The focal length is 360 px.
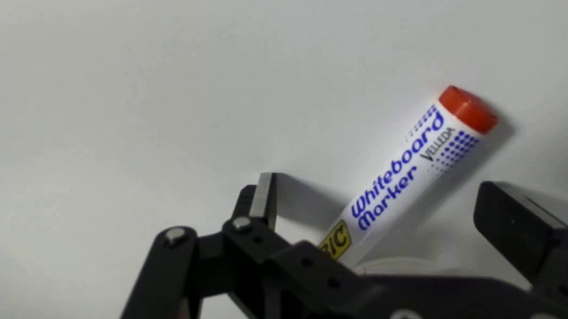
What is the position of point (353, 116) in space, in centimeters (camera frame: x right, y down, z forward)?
(2.7, -1.6, 13.9)

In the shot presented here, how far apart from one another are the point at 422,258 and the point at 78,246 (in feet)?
0.558

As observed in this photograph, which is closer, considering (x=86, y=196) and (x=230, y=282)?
(x=230, y=282)

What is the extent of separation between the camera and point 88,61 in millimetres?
135

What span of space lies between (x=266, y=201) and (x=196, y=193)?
44 millimetres

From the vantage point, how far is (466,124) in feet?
0.383

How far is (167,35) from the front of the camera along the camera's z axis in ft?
0.421

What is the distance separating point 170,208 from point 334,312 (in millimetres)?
113

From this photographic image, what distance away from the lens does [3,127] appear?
15.3 centimetres

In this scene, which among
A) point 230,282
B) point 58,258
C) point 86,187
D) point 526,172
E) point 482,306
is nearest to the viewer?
point 482,306

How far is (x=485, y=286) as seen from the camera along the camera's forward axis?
83 millimetres

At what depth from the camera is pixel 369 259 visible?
0.576 ft

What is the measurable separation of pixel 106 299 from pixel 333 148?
15.6 cm

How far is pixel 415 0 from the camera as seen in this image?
11.6cm

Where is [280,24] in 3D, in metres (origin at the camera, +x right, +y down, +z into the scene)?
(-0.001, -0.046, 0.124)

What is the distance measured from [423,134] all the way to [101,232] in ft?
0.506

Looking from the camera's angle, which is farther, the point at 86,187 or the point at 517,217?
the point at 86,187

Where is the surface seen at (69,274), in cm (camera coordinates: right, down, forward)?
(-11.4, 6.1, 19.7)

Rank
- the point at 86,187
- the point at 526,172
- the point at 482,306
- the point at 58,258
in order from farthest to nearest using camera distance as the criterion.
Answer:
the point at 58,258, the point at 86,187, the point at 526,172, the point at 482,306

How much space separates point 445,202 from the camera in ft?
0.511

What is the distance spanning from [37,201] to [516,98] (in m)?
0.208

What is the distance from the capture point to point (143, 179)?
0.530 feet
